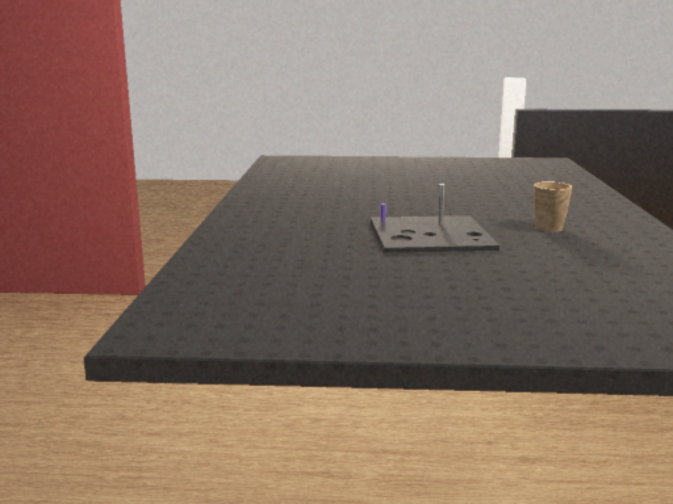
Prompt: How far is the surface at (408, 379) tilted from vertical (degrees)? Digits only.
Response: 0

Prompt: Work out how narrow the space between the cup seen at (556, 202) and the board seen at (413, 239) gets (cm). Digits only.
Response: 9.4

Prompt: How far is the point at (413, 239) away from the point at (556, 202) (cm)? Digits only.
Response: 24.7

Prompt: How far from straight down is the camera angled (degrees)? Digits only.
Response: 72

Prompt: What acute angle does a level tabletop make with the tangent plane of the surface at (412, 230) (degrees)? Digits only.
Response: 3

